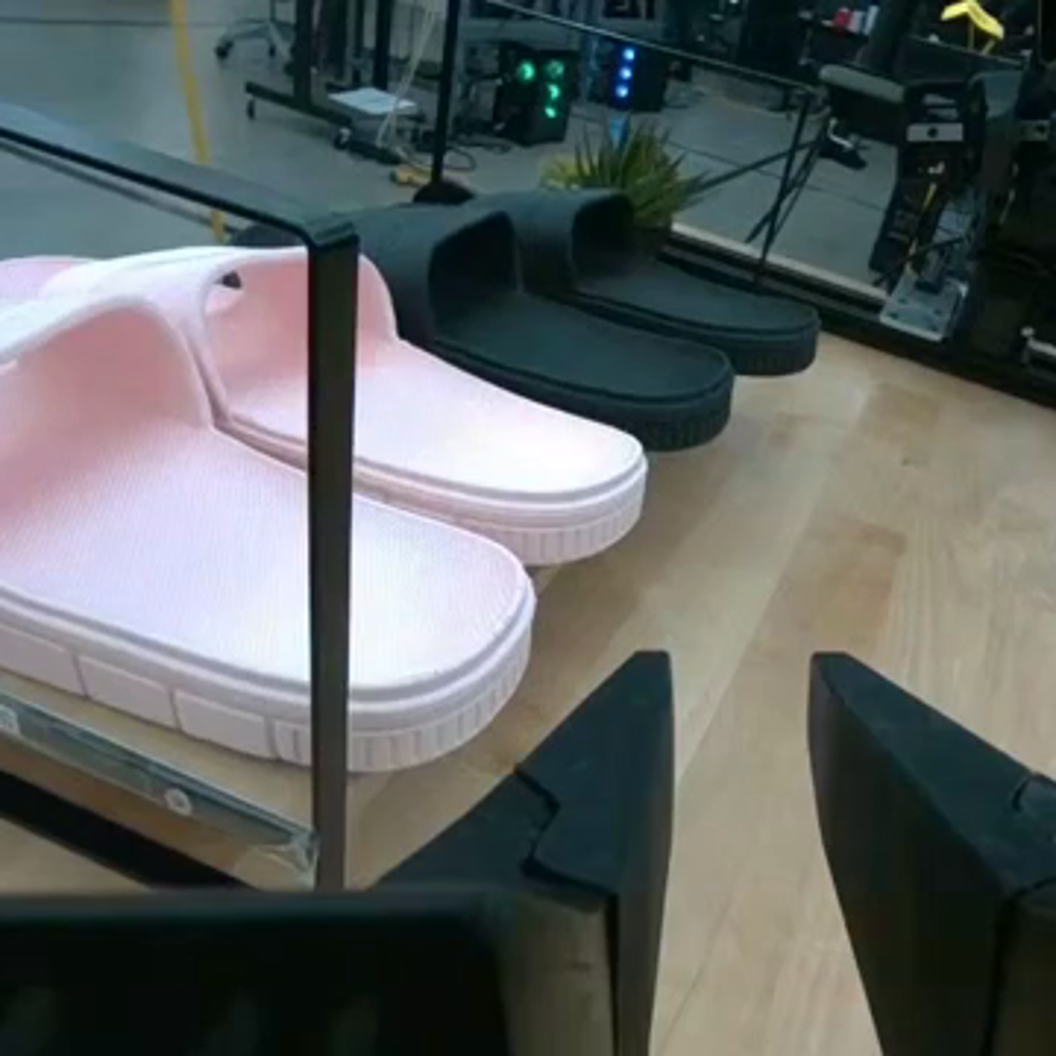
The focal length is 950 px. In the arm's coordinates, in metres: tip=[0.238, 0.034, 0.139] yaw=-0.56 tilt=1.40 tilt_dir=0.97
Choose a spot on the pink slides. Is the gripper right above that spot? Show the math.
Pink slides: pixel (159, 503)
Where the gripper would land: below the image
Offset right in the image ≈ -0.130 m
Offset up in the image ≈ 0.138 m
Image right, in the arm's axes = (cos(yaw), sin(yaw)) = (cos(-0.56), sin(-0.56)) = (0.847, -0.531)
Image up, in the arm's axes = (-sin(yaw), cos(yaw)) = (0.531, 0.847)
Move = offset right × image right + offset up × image up = -0.130 × (0.847, -0.531) + 0.138 × (0.531, 0.847) = (-0.037, 0.186) m
New position = tip + move = (0.238, 0.034) + (-0.037, 0.186) = (0.201, 0.220) m
Distance to move = √((-0.037)² + 0.186²) = 0.190 m
Lined up (within 0.02 m)? 0.190 ≥ 0.02, so no
